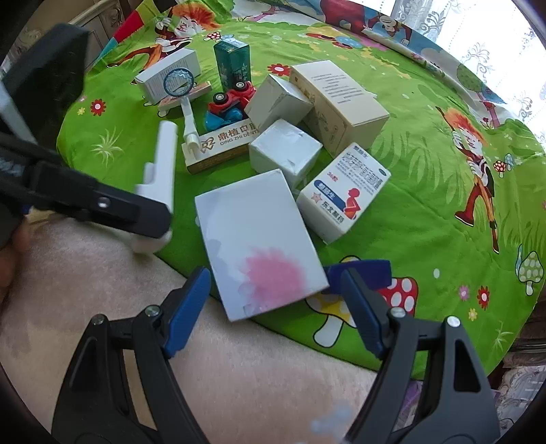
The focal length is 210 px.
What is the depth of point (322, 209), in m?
0.134
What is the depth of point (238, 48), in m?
0.151
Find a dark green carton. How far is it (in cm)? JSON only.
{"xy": [232, 65], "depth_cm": 16.6}
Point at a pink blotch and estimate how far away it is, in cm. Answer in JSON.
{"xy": [276, 278], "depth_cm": 12.2}
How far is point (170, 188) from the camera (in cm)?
11.1
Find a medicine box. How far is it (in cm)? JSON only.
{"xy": [345, 191], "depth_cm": 13.8}
